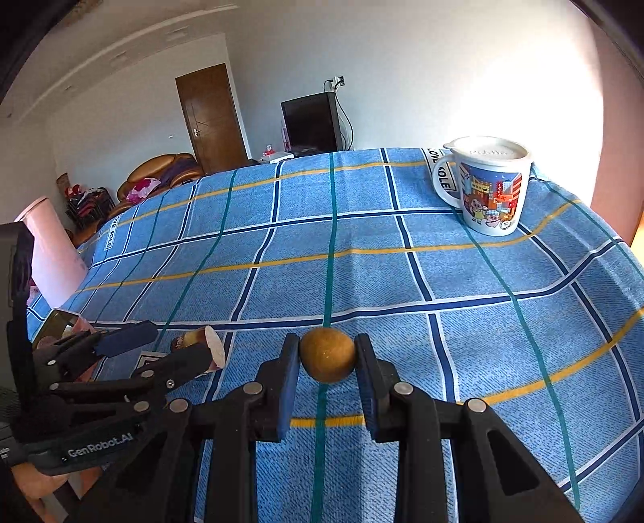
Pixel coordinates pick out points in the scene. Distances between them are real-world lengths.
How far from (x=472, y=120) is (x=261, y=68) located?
254.9 centimetres

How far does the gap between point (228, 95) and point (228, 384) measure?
4.604 m

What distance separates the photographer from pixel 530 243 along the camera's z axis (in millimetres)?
197

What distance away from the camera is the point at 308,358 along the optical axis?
0.340ft

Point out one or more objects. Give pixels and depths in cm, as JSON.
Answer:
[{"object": "lid", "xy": [488, 149], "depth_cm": 20.4}, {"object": "blue checked cloth", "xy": [362, 274], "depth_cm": 20.9}, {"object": "small round brown fruit", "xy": [327, 354], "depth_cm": 10.1}]

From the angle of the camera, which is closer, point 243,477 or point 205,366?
point 243,477

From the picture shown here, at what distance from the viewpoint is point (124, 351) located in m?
0.138

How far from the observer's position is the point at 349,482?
0.090 m

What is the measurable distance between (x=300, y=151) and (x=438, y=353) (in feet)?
6.590

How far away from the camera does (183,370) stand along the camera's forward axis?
0.366 ft

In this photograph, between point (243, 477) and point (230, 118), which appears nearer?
point (243, 477)

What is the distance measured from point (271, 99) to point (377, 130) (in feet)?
5.656

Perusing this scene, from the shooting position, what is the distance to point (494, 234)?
0.227m

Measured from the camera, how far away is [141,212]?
368mm

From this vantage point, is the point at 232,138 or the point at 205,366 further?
the point at 232,138

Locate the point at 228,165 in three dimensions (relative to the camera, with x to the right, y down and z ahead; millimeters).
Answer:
(-1688, -1968, 3795)

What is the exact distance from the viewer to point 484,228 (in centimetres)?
23.0

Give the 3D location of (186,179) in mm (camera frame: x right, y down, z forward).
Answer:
(-1826, -1284, 2703)
